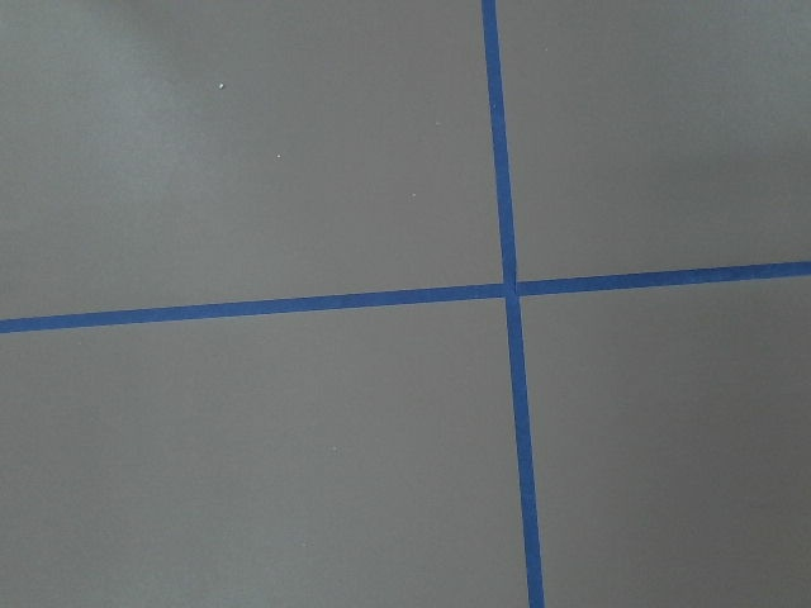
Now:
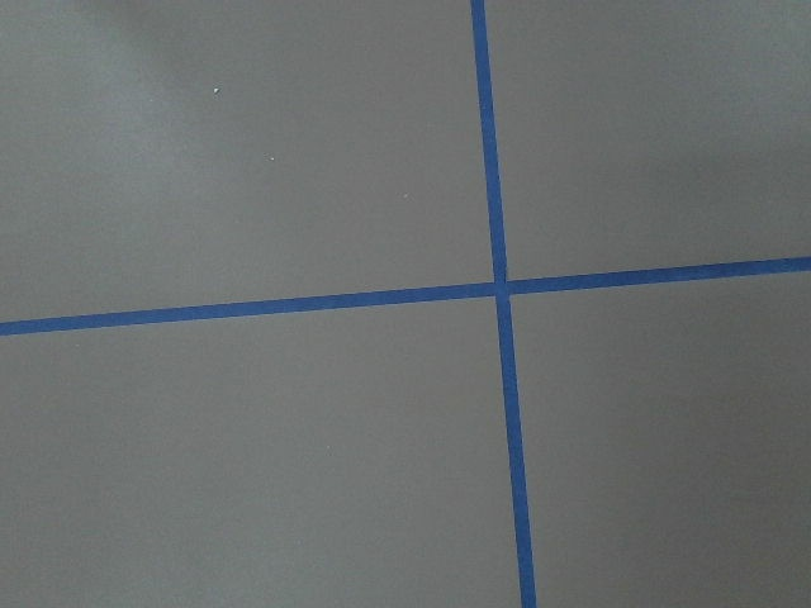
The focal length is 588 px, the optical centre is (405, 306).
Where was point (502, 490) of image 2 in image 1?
[511, 494]
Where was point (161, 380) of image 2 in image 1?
[165, 380]
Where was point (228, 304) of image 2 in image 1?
[234, 304]
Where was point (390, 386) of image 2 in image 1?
[398, 388]
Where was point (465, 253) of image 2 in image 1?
[475, 254]
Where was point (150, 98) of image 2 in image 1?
[154, 93]
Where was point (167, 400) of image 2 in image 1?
[172, 401]
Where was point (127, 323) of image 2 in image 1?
[131, 322]
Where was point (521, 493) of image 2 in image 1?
[530, 497]
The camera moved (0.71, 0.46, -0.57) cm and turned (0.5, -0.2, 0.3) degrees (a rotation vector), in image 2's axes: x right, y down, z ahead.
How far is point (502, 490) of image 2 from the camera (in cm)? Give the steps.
Same point in image 1: (511, 494)
Lens distortion: small
With the camera's turn undone = (511, 494) rotated by (-0.5, 0.2, -0.3) degrees = (514, 499)
Disparity in x = 514 - 502 = 12 px
Pixels from centre = 514 - 405 = 109 px
Depth = (focal length · move right - pixels from centre · move ahead) / disparity = (588 · 0.71 - 109 · (-0.57)) / 12 = (417.48 - (-62.13)) / 12 = 479.61 / 12 = 40.0 cm
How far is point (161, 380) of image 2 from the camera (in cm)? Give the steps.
Same point in image 1: (165, 380)
Lens distortion: small
With the camera's turn undone = (165, 380) rotated by (-0.5, 0.2, -0.3) degrees = (168, 386)
Disparity in x = 168 - 161 = 7 px, too small to triangulate
Depth ≈ 44.0 cm
